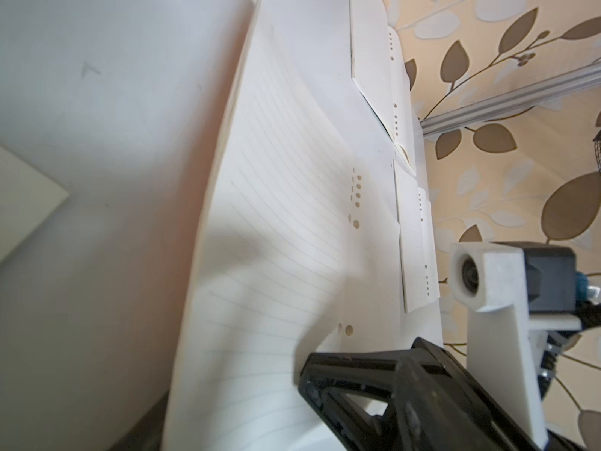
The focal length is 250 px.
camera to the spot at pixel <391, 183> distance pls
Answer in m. 0.354 m
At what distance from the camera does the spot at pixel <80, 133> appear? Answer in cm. 7.7 cm
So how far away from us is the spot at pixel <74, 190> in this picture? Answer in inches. 2.9 in
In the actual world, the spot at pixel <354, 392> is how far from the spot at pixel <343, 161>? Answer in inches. 6.2 in
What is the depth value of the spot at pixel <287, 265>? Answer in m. 0.133 m
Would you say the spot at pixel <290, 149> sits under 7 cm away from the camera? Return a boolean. False
